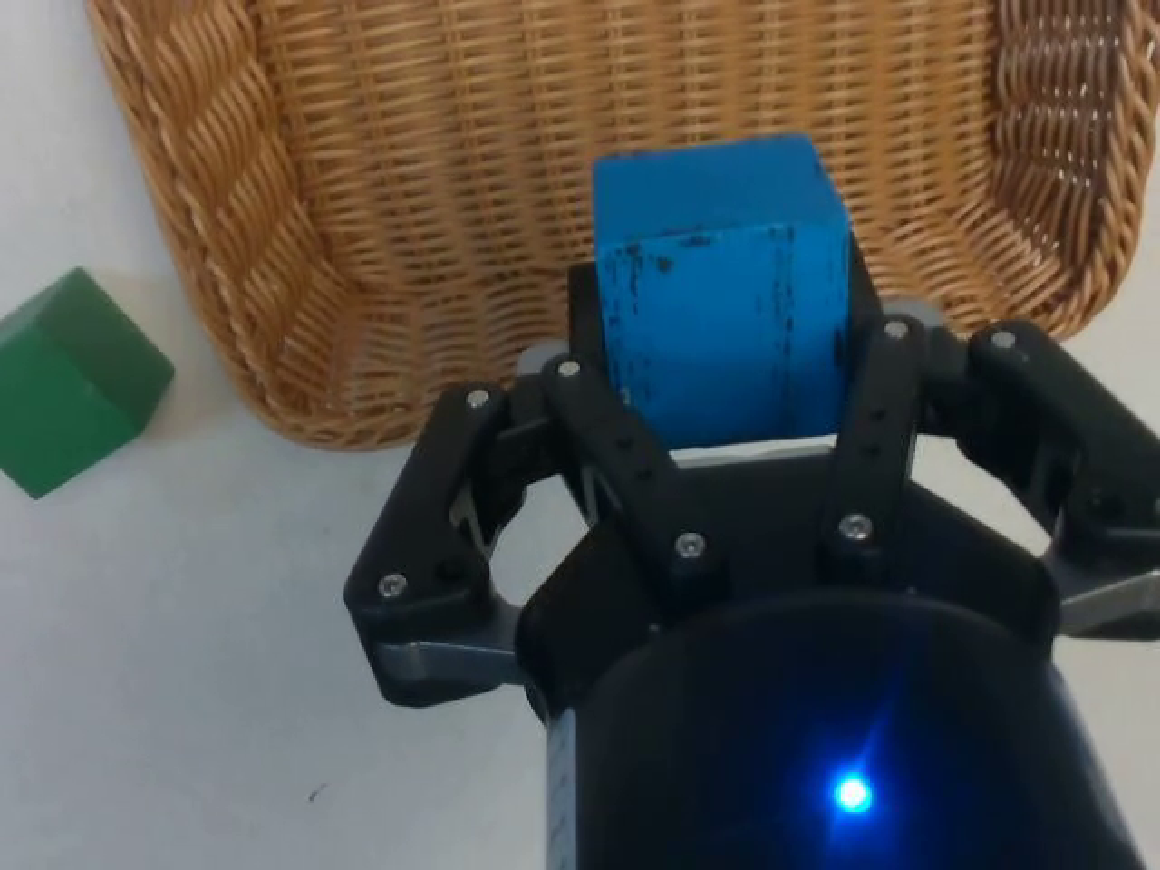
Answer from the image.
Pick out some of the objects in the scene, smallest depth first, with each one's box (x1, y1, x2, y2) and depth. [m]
green cube: [0, 270, 174, 498], 0.369 m
wicker basket: [89, 0, 1160, 448], 0.382 m

